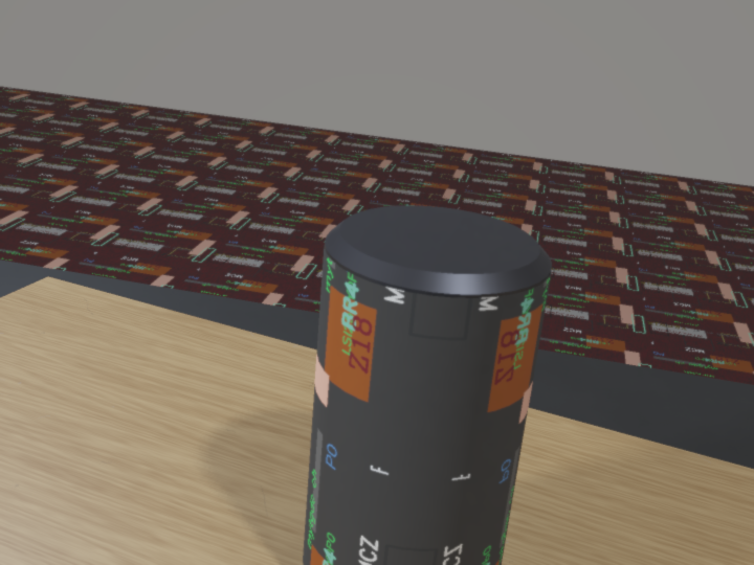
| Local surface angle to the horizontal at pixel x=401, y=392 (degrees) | 90° |
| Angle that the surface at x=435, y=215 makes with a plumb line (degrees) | 90° |
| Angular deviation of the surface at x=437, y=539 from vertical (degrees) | 0° |
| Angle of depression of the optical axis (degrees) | 22° |
